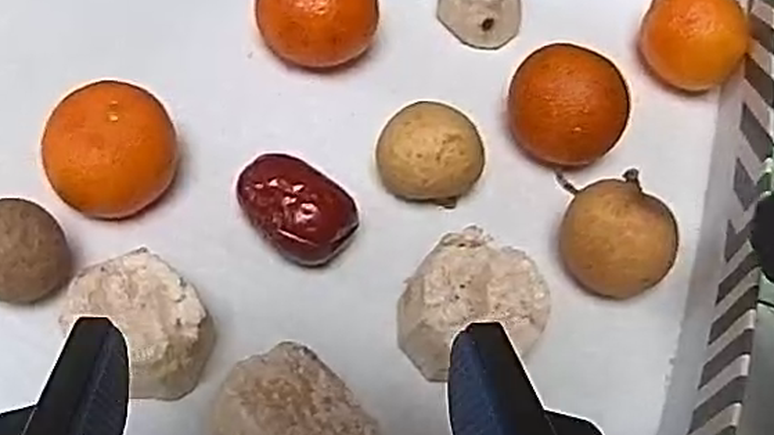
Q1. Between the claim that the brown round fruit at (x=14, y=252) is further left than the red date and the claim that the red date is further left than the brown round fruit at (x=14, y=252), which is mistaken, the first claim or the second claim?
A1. the second claim

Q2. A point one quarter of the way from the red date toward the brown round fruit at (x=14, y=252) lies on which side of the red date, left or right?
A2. left

